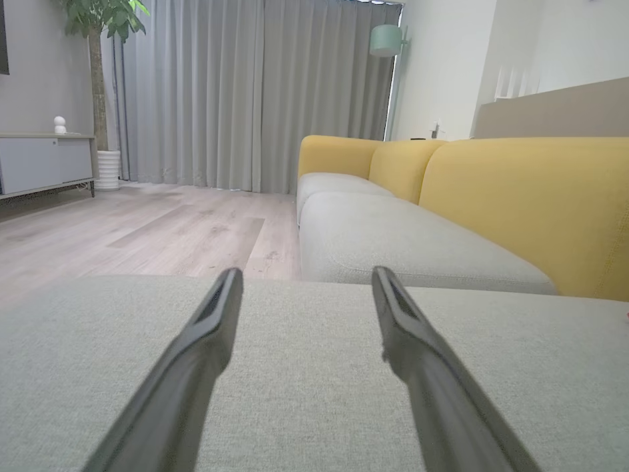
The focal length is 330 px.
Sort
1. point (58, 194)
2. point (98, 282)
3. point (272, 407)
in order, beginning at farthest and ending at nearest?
point (58, 194) → point (98, 282) → point (272, 407)

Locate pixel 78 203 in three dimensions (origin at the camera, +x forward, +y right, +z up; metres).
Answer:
(2.386, -1.789, 0.247)

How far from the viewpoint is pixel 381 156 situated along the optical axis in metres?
2.564

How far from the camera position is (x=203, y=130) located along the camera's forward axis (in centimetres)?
357.2

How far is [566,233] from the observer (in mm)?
789

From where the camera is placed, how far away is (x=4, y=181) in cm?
175.4

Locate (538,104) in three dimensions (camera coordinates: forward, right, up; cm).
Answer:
(137.3, 93.2, 54.8)

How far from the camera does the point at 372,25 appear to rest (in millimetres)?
3437

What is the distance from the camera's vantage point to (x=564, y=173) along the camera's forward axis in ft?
2.717

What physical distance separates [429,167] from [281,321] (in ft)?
4.963

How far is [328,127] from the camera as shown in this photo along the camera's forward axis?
3658 mm

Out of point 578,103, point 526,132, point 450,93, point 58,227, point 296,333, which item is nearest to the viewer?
point 296,333

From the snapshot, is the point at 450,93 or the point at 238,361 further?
the point at 450,93

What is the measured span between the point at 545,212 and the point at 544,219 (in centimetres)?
1.8

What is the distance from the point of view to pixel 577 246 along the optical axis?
0.754 metres

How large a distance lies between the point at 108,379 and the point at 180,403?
0.262 metres

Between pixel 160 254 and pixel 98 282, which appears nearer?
pixel 98 282

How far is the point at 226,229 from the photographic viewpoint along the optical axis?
6.919 ft

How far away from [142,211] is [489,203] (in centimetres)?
222.8

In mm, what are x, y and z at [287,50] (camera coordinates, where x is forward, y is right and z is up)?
(3449, -285, 1941)

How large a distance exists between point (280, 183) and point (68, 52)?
2233 mm

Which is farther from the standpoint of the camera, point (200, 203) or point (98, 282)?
point (200, 203)

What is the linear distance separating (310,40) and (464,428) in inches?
156.19
